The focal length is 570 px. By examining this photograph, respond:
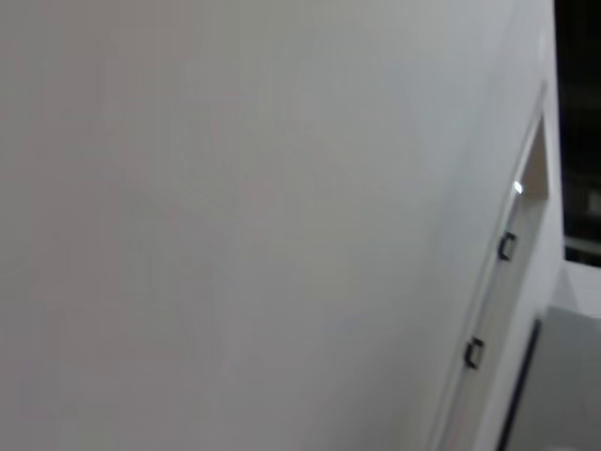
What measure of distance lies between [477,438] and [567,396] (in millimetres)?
865

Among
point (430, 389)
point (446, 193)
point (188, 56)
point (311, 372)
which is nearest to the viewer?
point (188, 56)

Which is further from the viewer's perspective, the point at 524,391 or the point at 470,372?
the point at 524,391

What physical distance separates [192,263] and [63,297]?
0.439 ft

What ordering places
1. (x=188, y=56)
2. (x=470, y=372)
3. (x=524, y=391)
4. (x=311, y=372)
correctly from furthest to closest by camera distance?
(x=524, y=391) → (x=470, y=372) → (x=311, y=372) → (x=188, y=56)

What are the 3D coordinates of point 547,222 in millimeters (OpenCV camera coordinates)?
(1052, -24, 2395)

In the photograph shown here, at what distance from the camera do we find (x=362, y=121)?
0.75 m

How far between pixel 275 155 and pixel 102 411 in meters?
0.29

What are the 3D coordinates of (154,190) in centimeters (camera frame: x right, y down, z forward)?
(-11.2, -3.0, 45.9)

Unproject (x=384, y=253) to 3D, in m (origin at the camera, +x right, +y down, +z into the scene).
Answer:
(0.146, 0.041, 0.924)

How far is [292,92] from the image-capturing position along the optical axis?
591 mm

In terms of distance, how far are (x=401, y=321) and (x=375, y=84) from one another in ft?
1.65

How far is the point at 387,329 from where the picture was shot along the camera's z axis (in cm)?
102.0

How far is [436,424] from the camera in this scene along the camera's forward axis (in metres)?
1.54

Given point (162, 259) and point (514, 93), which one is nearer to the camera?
point (162, 259)

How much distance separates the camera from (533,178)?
2.18 metres

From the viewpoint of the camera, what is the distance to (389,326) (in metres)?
1.03

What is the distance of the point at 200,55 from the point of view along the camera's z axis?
18.33 inches

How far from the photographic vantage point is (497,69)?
123.8 centimetres

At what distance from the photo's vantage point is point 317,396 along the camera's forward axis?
32.45 inches

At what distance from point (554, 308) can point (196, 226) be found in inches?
111.62

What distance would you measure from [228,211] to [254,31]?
0.546ft

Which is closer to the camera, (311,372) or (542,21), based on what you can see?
(311,372)
